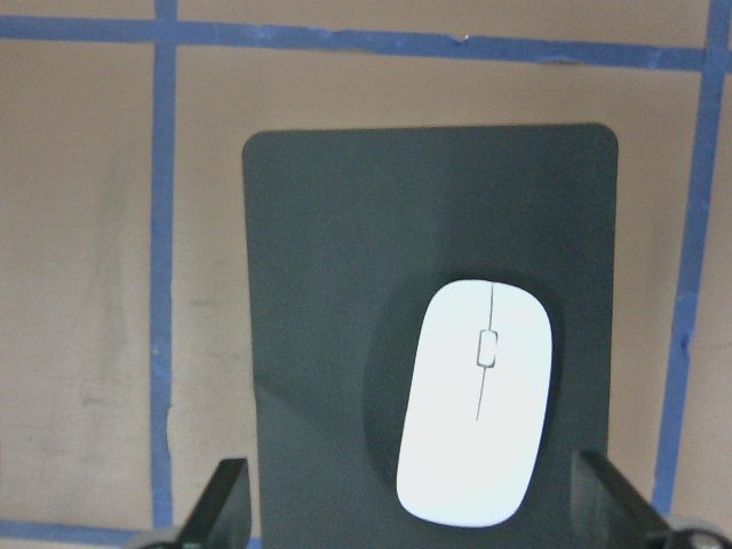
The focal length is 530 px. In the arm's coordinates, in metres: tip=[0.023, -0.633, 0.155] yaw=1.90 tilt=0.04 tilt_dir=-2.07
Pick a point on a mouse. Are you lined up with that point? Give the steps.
Mouse: at (478, 391)
Going straight down, the gripper lands at: (399, 372)
Error right in the image ≈ 0.036 m
Error up in the image ≈ -0.005 m
Image right, in the arm's axes = (cos(yaw), sin(yaw)) = (cos(1.90), sin(1.90)) = (-0.323, 0.946)
Image up, in the arm's axes = (-sin(yaw), cos(yaw)) = (-0.946, -0.323)
Move = error right * image right + error up * image up = 0.036 * (-0.323, 0.946) + (-0.005) * (-0.946, -0.323) = (-0.007, 0.036) m
Goal = tip + move = (0.023, -0.633) + (-0.007, 0.036) = (0.016, -0.597) m
Length of the move = sqrt((-0.007)^2 + 0.036^2) = 0.037 m
Lined up (within 0.02 m)? 0.037 >= 0.02, so no
